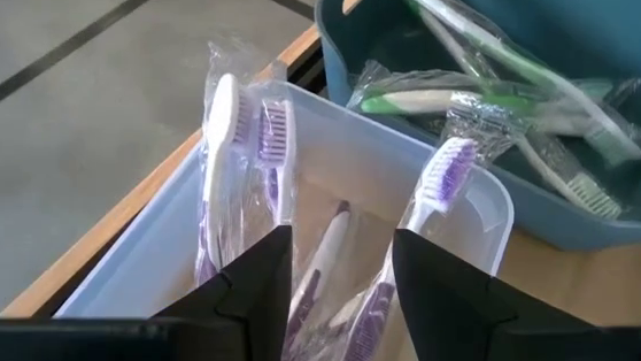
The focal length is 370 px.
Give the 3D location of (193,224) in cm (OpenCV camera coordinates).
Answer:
(-5.2, 1.8, 14.9)

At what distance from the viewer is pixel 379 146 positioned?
17.3 centimetres

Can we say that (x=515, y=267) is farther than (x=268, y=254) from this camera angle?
Yes

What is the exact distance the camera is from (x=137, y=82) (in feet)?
4.561

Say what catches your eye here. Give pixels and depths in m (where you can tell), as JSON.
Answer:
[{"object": "clear bin", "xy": [170, 251]}, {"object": "grey bin", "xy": [584, 223], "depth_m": 0.172}, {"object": "purple-bristled brushes", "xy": [270, 150], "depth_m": 0.159}]

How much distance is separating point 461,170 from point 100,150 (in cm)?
135.8

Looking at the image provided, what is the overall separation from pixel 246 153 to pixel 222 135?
13 millimetres

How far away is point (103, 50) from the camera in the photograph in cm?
146.3

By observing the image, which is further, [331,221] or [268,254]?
[331,221]

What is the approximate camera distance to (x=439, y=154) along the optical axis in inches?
5.73

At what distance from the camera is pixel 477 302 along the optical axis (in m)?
0.065

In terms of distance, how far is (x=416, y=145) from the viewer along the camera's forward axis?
0.533 feet

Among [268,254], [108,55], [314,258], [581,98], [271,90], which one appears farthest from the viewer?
[108,55]

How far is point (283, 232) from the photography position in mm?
100

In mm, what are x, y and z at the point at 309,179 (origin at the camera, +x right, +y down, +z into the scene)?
(-6, 0, 212)

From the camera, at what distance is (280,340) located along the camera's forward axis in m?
0.085

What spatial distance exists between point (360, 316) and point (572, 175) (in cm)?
15.4
